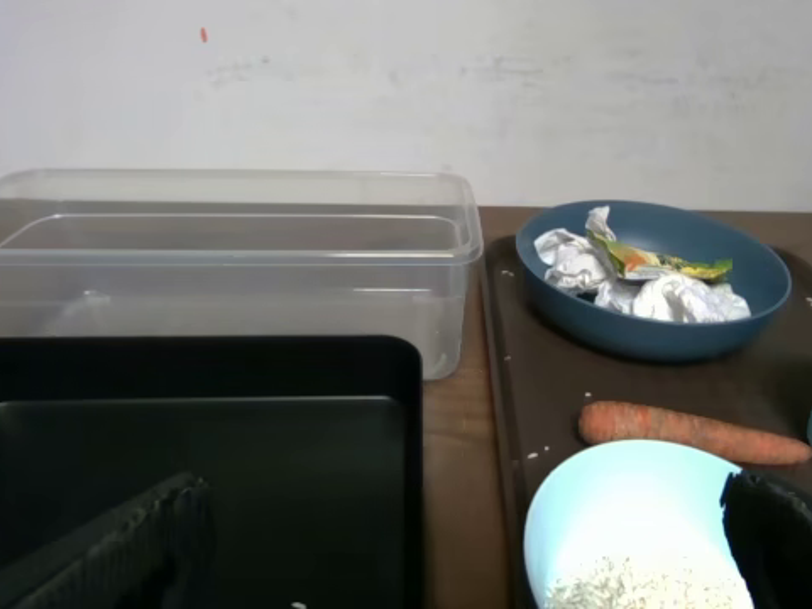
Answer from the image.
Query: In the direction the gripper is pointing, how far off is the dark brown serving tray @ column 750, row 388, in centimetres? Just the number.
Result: 23.2
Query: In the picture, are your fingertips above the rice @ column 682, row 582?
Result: yes
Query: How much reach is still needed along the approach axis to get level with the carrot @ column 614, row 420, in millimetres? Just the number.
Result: 176
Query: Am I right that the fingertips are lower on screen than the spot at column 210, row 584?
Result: no
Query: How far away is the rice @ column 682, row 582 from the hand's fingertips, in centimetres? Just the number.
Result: 19.0
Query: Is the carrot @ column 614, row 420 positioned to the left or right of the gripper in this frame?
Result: right
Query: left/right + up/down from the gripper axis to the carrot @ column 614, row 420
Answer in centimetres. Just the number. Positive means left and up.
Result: (-8.3, -11.9)
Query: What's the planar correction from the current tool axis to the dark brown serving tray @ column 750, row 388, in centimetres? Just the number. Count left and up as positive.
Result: (-18.9, -13.7)
